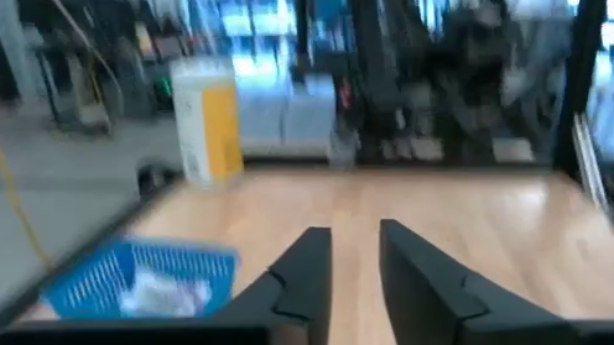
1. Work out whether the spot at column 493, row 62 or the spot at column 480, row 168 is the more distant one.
The spot at column 480, row 168.
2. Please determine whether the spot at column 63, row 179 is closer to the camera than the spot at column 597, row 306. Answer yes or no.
No.
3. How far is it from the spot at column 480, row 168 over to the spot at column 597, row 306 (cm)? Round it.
40 cm.
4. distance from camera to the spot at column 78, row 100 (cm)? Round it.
442 cm.
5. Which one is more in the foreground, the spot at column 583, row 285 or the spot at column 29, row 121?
The spot at column 583, row 285.
